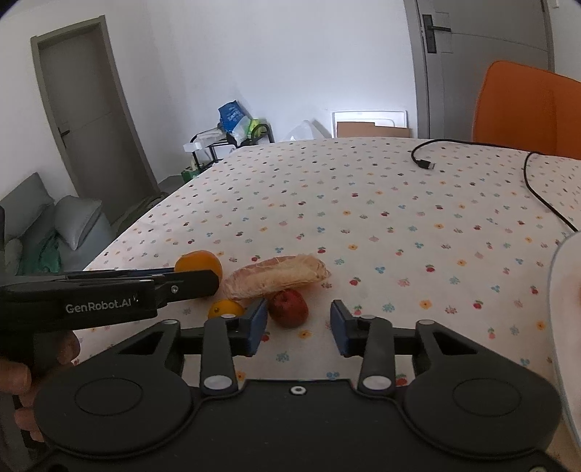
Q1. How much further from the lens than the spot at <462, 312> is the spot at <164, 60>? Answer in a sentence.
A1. The gap is 61.0 inches.

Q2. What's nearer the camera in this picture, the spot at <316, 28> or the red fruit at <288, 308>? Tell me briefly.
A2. The red fruit at <288, 308>, I think.

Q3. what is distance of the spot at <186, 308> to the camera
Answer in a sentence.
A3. It's about 7.7 inches away.

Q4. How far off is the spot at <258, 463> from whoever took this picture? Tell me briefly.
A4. 1.3 inches.

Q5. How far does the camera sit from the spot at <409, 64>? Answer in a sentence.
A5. The camera is 46.4 inches from the spot at <409, 64>.

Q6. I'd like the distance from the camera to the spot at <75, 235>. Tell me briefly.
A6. Maybe 43.4 inches.

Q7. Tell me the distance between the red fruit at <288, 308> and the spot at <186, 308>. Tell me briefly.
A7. Best guess: 3.5 inches.

